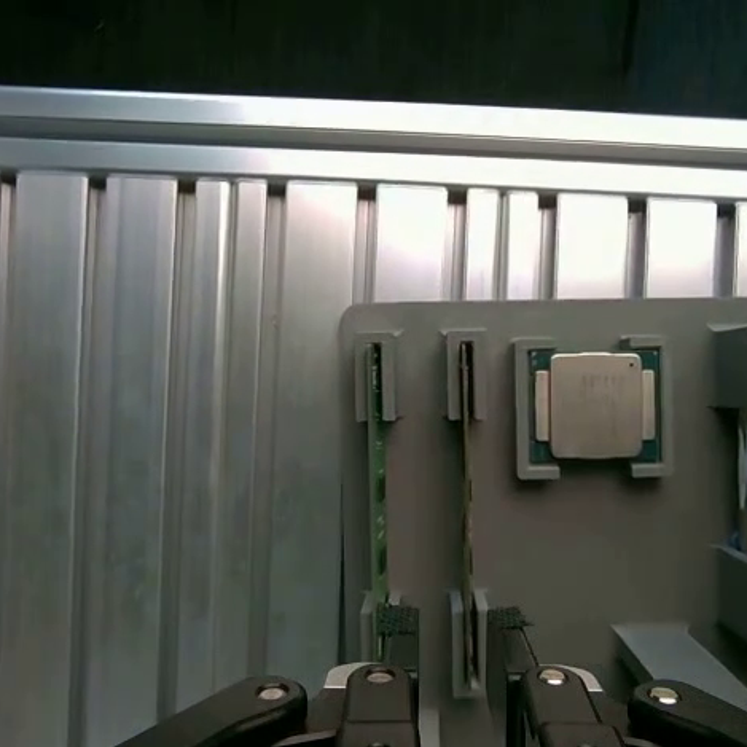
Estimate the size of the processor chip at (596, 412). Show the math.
Real span ≈ 4.3 cm
Edge pixels: (594, 352), (598, 457)
Span in the image = √((598 - 594)² + (457 - 352)²) = 105 px
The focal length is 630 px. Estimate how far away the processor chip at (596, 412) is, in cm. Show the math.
Distance = focal length × real span / span in the image = 630 × 4.3 / 105 = 25.8 cm
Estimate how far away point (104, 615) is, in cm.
27.3
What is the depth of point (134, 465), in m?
0.274
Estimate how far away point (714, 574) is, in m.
0.269
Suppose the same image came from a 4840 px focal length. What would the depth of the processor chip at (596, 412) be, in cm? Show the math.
Distance = focal length × real span / span in the image = 4840 × 4.3 / 105 = 198.2 cm
